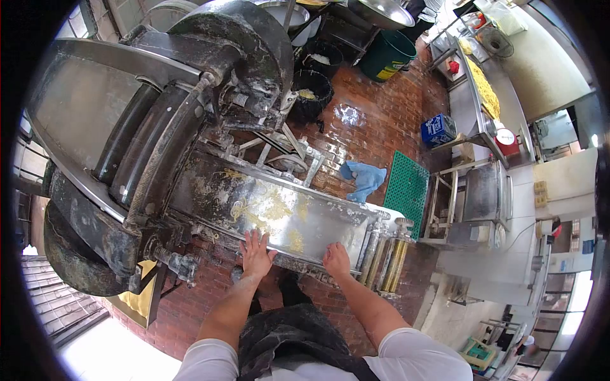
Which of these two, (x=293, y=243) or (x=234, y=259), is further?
(x=234, y=259)

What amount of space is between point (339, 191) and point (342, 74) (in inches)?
49.66

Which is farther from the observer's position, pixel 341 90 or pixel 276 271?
pixel 341 90

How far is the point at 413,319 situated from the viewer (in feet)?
5.34

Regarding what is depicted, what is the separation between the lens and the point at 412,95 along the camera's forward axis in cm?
210.6

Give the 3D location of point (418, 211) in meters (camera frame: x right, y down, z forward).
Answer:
(1.063, 0.201, 1.778)

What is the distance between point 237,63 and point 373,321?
63.7 centimetres

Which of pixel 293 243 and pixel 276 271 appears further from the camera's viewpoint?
pixel 276 271

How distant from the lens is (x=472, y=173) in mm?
1375

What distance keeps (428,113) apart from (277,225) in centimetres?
247.1

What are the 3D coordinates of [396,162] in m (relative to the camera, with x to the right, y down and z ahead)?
(0.805, -0.280, 1.780)

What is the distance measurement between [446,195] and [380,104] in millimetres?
1254

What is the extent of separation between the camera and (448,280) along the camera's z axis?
1568 millimetres

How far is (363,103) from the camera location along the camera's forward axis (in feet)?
5.87

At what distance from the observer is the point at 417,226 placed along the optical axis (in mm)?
1750

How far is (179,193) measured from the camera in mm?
711

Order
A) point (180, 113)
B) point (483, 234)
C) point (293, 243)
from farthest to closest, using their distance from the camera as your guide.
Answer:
point (483, 234) > point (293, 243) > point (180, 113)

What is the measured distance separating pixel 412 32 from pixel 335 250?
7.825 ft

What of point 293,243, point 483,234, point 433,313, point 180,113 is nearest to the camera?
point 180,113

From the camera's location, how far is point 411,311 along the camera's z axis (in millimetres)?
1595

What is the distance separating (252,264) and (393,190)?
1489 mm

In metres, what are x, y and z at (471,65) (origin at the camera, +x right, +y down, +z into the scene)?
(2.025, -1.615, 1.466)

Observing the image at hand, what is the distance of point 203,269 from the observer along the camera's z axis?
117.3 centimetres
